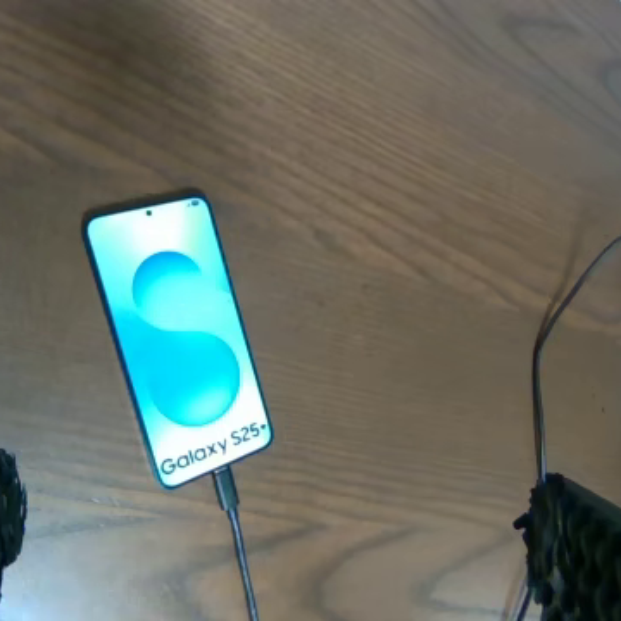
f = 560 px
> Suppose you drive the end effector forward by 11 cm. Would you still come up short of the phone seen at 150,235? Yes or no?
yes
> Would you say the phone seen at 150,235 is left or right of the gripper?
left
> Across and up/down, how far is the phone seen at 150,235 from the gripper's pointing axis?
6.9 cm to the left; 2.7 cm down
